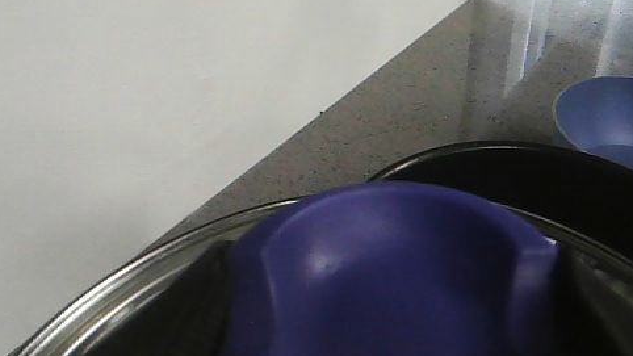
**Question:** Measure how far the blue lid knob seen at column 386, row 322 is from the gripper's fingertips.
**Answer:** My estimate: 2.2 cm.

